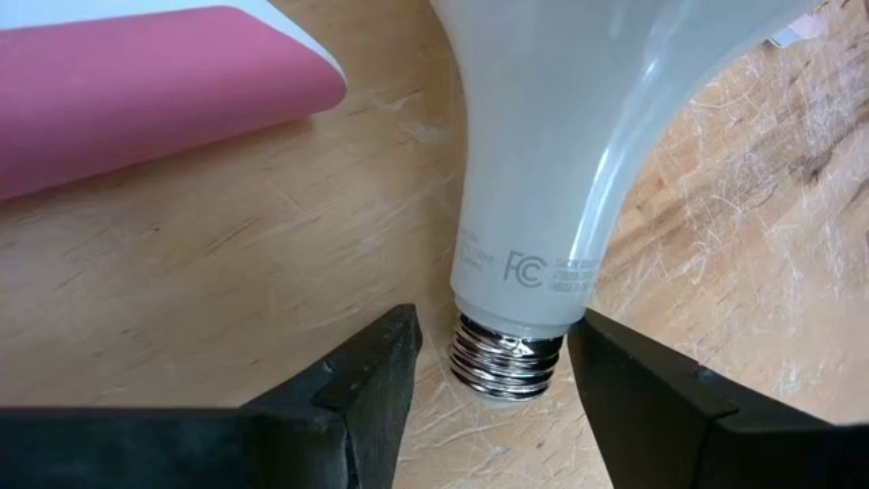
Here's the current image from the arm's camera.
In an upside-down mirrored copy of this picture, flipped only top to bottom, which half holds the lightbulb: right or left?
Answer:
Right
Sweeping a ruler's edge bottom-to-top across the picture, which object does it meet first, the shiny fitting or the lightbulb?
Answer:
The shiny fitting
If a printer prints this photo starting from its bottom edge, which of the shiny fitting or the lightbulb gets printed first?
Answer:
The shiny fitting
